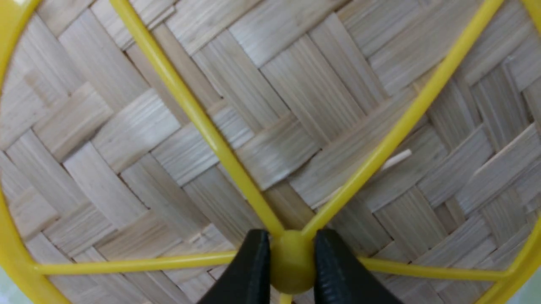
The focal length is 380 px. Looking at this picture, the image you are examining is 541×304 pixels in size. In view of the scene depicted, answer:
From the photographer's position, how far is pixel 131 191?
0.129m

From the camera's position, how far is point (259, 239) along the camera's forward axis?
111 millimetres

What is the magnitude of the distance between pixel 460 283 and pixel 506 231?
0.025 metres

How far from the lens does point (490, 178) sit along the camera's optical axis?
125 millimetres

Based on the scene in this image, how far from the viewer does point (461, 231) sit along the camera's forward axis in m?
0.131

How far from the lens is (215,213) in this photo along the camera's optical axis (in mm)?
130

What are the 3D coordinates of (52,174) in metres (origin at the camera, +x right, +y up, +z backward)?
(-0.072, -0.006, -0.128)

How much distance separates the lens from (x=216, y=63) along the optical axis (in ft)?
0.374

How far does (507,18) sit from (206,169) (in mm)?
100

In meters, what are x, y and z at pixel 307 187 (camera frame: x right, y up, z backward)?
(0.012, -0.010, -0.125)

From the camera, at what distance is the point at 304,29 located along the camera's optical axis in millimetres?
109

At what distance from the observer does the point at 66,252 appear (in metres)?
0.138

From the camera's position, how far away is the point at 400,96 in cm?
11.6

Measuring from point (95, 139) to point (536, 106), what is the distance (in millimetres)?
137

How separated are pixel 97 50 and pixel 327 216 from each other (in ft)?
0.285

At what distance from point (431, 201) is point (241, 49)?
78 millimetres

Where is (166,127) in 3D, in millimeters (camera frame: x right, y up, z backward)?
(-33, 9, -121)
